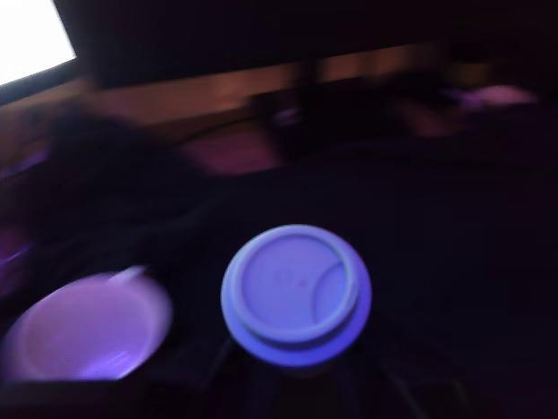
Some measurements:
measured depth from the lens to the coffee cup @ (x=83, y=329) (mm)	262
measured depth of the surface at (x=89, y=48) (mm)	408
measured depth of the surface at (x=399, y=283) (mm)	345
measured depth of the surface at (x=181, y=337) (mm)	313
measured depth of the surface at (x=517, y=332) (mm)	308
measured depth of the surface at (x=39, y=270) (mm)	314
